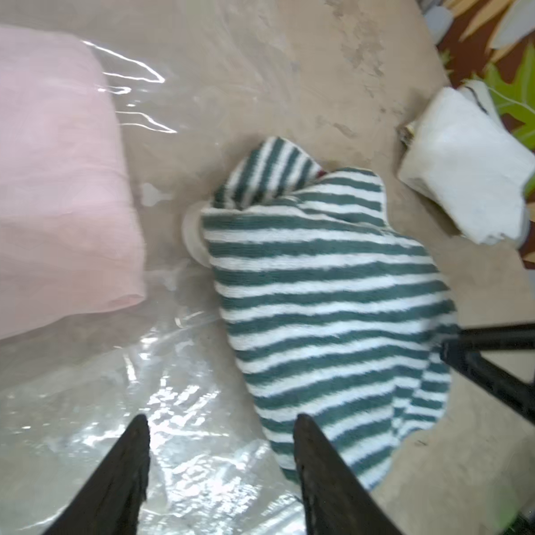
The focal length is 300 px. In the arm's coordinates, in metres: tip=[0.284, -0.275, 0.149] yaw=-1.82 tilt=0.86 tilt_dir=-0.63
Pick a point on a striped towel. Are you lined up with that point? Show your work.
Striped towel: at (337, 310)
Spot straight below the gripper: (152, 396)
Gap right in the image ≈ 0.108 m
Gap up in the image ≈ 0.051 m
Image right, in the arm's axes = (cos(yaw), sin(yaw)) = (cos(-1.82), sin(-1.82)) = (-0.247, -0.969)
Image up, in the arm's axes = (-sin(yaw), cos(yaw)) = (0.969, -0.247)
Move = gap right · image right + gap up · image up = 0.108 · (-0.247, -0.969) + 0.051 · (0.969, -0.247) = (0.023, -0.117) m
New position = tip + move = (0.284, -0.275) + (0.023, -0.117) = (0.307, -0.392) m
Distance to move = √(0.023² + (-0.117)²) = 0.119 m
Lined up (within 0.02 m)? 0.119 ≥ 0.02, so no
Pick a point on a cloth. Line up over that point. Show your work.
Cloth: at (468, 166)
Spot straight below the gripper: (152, 396)
Gap right in the image ≈ 0.362 m
Gap up in the image ≈ 0.238 m
Image right, in the arm's axes = (cos(yaw), sin(yaw)) = (cos(-1.82), sin(-1.82)) = (-0.247, -0.969)
Image up, in the arm's axes = (-sin(yaw), cos(yaw)) = (0.969, -0.247)
Move = gap right · image right + gap up · image up = 0.362 · (-0.247, -0.969) + 0.238 · (0.969, -0.247) = (0.141, -0.410) m
New position = tip + move = (0.284, -0.275) + (0.141, -0.410) = (0.425, -0.685) m
Distance to move = √(0.141² + (-0.410)²) = 0.434 m
Lined up already (within 0.02 m)? 0.434 ≥ 0.02, so no
